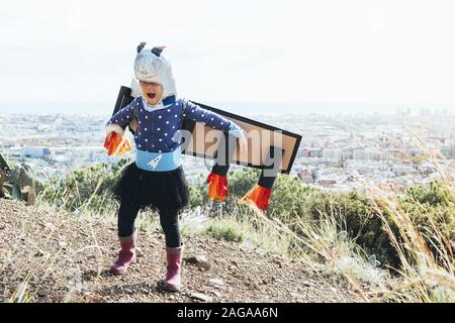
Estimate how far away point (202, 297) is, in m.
3.141
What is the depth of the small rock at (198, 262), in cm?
367.2
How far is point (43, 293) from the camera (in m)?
3.003
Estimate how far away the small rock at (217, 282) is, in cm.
342.9
